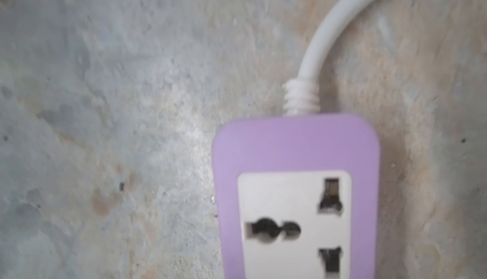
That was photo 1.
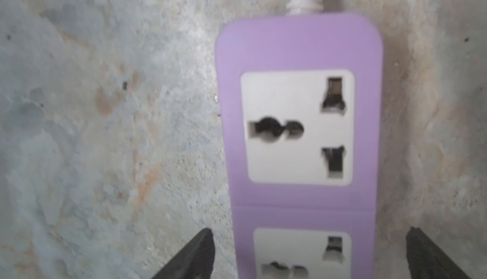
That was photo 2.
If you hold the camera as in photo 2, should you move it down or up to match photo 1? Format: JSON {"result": "up"}
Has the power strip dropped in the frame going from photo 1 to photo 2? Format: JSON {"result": "no"}
